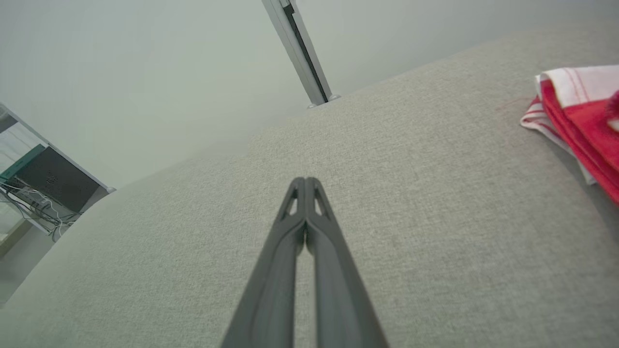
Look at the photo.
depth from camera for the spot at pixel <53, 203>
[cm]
about 140.4 cm
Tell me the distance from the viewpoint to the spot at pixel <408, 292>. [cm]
about 13.8 cm
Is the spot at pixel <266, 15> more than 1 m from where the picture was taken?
no
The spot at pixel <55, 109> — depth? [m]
about 0.730 m
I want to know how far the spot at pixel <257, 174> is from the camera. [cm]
about 30.0 cm
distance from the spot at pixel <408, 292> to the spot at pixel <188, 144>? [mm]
about 825 mm
